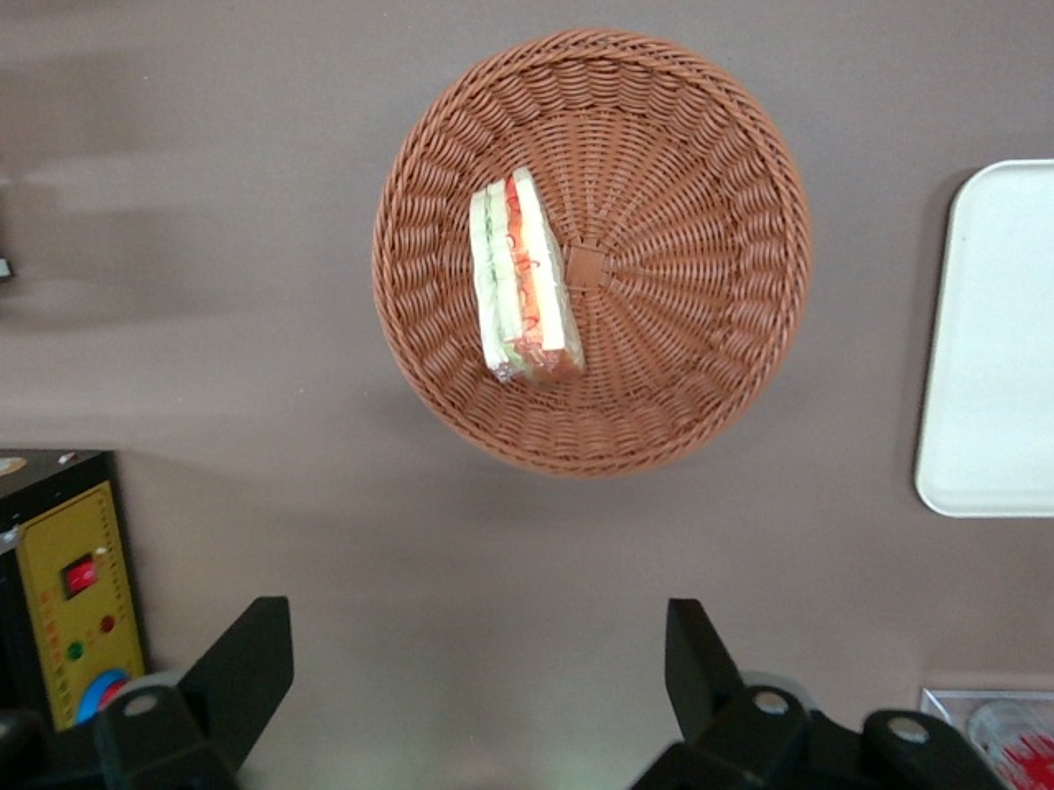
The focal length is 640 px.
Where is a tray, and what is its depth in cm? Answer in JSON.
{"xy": [988, 346], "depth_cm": 47.6}
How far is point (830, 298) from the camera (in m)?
0.476
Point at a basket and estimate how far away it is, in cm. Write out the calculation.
Location: (692, 216)
Edge pixels: (433, 410), (748, 96)
Size in the image = sqrt((748 - 433)**2 + (410 - 96)**2) = 445 px
Actual size ~ 29.1 cm
Depth = focal length * actual size / size in the image = 640 * 29.1 / 445 = 41.9 cm
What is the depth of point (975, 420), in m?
0.490
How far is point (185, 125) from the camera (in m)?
0.473
